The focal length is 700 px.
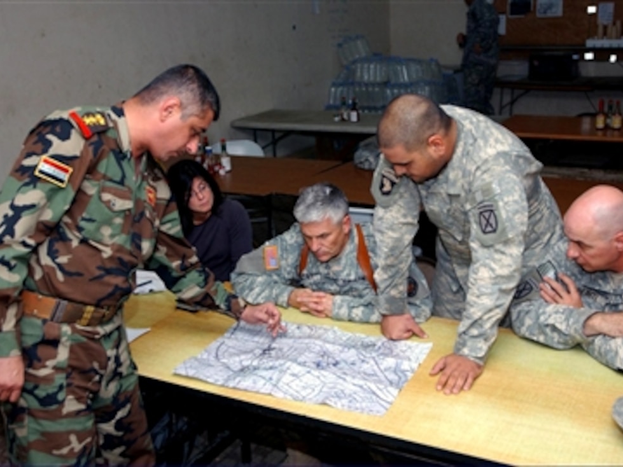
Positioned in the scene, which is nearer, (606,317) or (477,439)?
(477,439)

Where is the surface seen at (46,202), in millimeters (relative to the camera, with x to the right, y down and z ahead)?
(-628, -73, 1679)

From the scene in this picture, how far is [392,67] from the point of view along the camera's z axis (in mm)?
8171

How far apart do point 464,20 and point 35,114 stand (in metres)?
6.57

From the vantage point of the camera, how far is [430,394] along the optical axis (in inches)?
73.3

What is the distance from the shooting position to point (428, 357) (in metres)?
2.07

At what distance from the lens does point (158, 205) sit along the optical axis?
6.71 feet

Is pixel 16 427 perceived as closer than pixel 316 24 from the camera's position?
Yes

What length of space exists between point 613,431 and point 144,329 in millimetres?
1484

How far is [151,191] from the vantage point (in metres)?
1.97

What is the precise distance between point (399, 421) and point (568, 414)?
41 centimetres

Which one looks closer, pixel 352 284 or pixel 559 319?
pixel 559 319

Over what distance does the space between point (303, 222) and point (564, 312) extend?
906 mm

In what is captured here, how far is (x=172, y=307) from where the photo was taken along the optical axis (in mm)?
2565

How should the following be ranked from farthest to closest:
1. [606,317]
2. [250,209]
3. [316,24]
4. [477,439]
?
[316,24]
[250,209]
[606,317]
[477,439]

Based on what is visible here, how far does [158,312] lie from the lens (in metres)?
2.53

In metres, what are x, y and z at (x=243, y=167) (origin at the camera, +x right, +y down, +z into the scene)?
(-0.48, -0.46, 4.97)

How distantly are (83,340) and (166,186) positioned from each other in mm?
506

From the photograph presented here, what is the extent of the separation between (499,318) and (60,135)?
124 cm

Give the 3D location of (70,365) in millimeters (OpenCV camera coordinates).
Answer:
(-619, 340, 1819)

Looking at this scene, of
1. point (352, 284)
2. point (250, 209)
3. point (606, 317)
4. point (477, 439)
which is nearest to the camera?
point (477, 439)

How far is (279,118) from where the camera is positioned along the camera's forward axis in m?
6.89

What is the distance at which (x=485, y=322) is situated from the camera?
1.92 m
